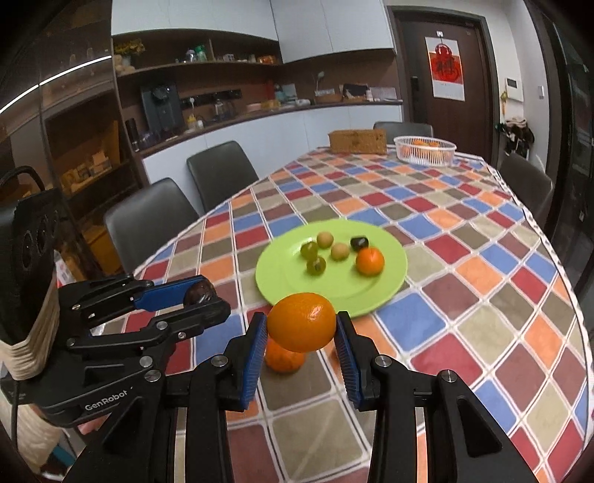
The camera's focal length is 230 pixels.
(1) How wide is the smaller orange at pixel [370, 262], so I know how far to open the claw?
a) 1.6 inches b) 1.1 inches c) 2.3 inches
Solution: a) 1.6 inches
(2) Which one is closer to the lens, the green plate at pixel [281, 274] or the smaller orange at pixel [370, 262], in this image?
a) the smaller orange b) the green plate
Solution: a) the smaller orange
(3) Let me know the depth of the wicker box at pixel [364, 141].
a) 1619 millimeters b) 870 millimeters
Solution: b) 870 millimeters
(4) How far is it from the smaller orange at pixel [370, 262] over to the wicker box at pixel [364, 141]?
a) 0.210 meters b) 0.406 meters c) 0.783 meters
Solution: c) 0.783 meters
